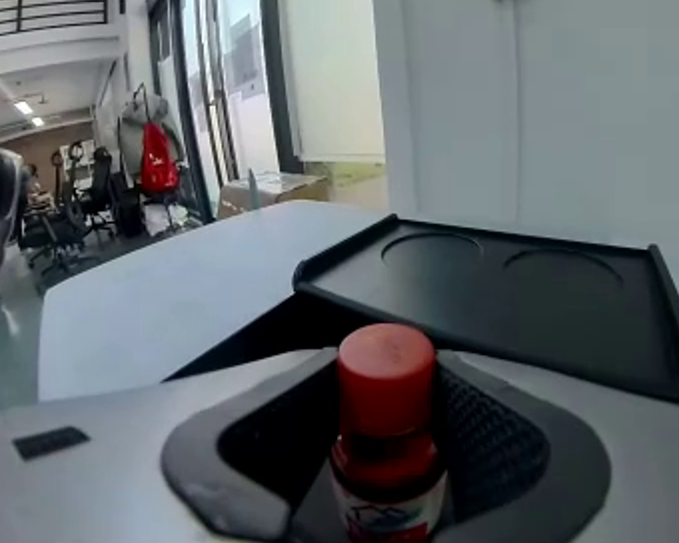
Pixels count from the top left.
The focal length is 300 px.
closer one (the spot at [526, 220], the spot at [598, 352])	the spot at [598, 352]
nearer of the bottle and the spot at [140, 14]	the bottle
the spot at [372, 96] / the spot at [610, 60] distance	96.9 cm
